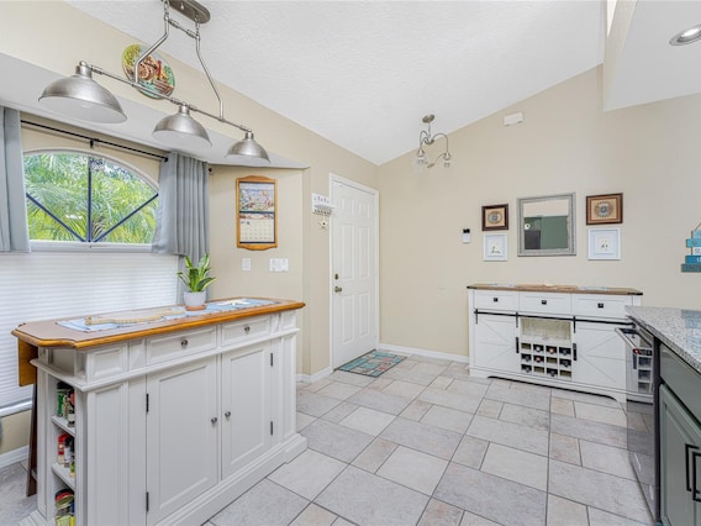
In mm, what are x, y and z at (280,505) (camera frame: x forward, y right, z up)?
(1760, -369, -1293)

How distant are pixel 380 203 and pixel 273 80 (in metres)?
2.32

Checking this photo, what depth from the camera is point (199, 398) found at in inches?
66.1

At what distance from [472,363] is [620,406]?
50.5 inches

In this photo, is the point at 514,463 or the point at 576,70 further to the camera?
the point at 576,70

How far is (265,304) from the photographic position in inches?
87.6

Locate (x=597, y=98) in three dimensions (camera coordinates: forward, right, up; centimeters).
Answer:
(325, 251, 167)

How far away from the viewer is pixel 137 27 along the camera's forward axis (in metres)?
1.99

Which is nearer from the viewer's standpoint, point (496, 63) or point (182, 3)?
point (182, 3)

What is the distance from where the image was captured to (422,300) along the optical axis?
4314 mm

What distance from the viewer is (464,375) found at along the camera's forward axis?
3569 mm

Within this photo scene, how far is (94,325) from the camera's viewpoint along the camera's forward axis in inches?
62.1

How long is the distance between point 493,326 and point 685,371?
231 cm

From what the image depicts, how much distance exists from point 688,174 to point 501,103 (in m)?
1.85

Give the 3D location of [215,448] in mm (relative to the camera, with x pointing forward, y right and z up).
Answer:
(1746, -707, -977)

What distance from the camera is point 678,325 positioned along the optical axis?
148 centimetres

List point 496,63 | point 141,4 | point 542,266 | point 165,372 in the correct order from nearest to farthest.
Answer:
point 165,372 < point 141,4 < point 496,63 < point 542,266

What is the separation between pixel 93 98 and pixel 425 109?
9.88 feet

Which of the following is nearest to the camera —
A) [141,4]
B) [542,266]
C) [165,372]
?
[165,372]

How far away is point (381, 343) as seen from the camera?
15.2ft

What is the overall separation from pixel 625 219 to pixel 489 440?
8.33 feet

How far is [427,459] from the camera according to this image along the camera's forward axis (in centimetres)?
212
